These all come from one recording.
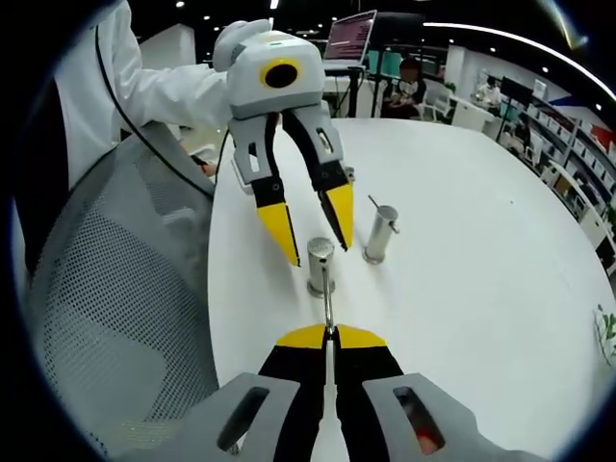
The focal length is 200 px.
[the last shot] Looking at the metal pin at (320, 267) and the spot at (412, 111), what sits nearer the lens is the metal pin at (320, 267).
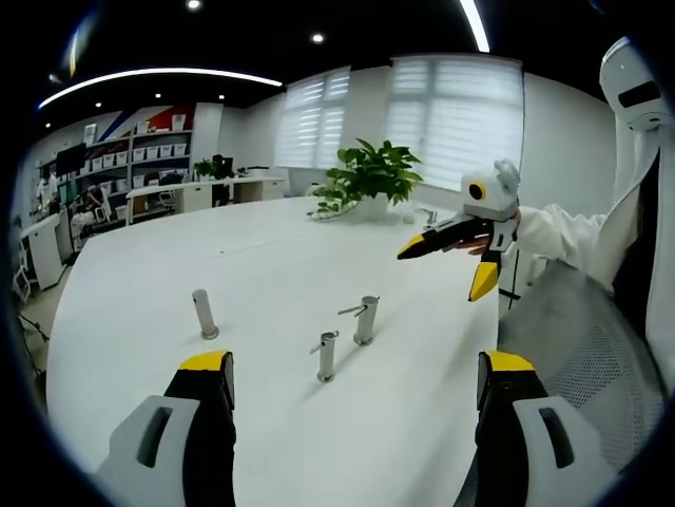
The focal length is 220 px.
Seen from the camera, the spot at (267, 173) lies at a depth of 358.1 cm.
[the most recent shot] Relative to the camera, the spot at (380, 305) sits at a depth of 36.4 cm.
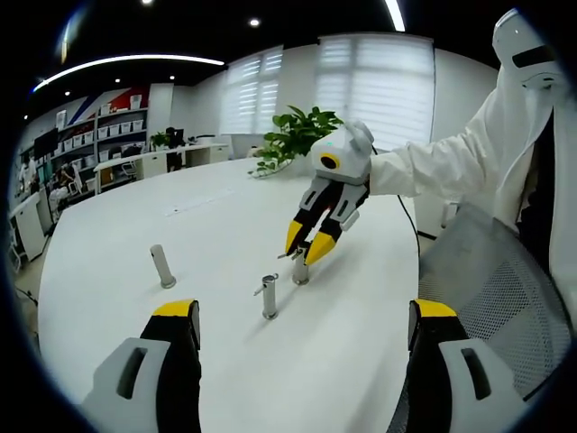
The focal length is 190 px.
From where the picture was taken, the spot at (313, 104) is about 236.0 cm away.
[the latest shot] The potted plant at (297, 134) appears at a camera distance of 82.4 cm.
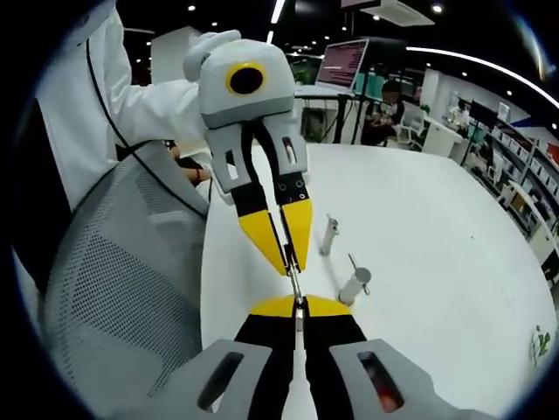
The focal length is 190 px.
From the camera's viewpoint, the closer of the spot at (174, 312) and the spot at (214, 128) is the spot at (214, 128).
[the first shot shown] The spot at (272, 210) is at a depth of 14.1 cm.
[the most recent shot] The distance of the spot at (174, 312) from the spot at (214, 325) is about 6.5 cm.
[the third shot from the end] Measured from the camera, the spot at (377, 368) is 24.0 cm away.
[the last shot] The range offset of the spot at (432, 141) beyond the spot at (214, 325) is 212.6 cm.
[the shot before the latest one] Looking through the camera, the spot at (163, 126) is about 346.8 cm away.
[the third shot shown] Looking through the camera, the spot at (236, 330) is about 18.6 cm away.
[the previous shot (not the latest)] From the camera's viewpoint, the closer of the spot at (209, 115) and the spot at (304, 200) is the spot at (304, 200).
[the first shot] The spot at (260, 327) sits 16.7 cm from the camera.
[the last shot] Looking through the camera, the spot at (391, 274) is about 24.1 cm away.
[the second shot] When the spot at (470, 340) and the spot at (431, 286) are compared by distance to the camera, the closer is the spot at (470, 340).
